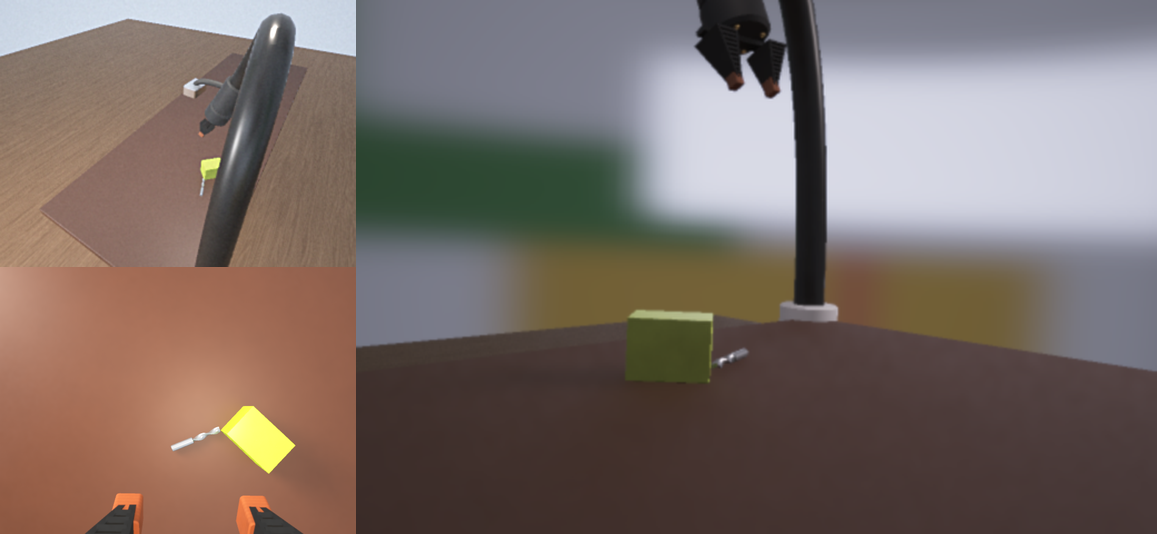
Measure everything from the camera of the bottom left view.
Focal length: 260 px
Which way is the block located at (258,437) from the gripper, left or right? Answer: right
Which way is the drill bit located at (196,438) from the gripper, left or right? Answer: right
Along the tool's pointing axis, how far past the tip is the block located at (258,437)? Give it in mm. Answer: roughly 189mm
